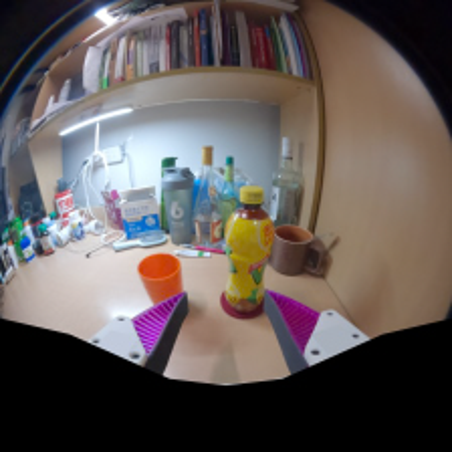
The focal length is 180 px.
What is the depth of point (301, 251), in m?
0.366
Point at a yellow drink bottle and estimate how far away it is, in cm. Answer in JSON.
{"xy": [249, 235], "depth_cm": 22.5}
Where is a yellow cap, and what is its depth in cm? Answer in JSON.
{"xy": [249, 194], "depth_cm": 22.0}
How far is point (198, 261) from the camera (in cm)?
44.4
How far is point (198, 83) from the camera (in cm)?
33.0
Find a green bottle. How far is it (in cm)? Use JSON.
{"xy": [168, 162], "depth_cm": 50.2}
